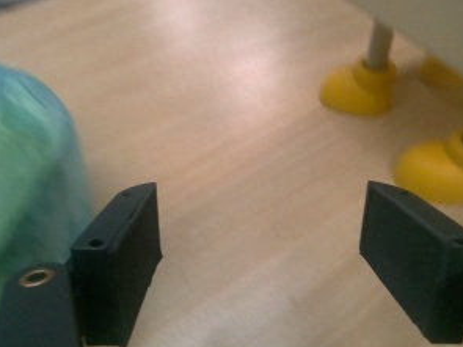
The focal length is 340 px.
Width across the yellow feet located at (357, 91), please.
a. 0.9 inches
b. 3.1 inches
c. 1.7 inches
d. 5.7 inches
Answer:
c
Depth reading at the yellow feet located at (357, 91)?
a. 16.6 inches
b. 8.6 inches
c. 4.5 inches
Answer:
b
